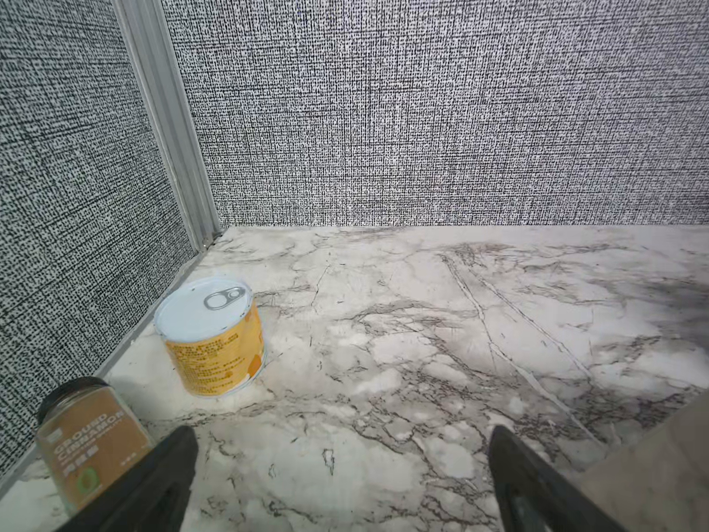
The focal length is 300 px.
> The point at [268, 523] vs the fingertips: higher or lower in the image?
lower
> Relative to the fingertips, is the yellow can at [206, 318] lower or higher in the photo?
higher
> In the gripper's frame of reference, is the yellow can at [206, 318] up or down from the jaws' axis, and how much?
down: 44 millimetres
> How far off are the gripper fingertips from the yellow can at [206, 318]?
165 millimetres
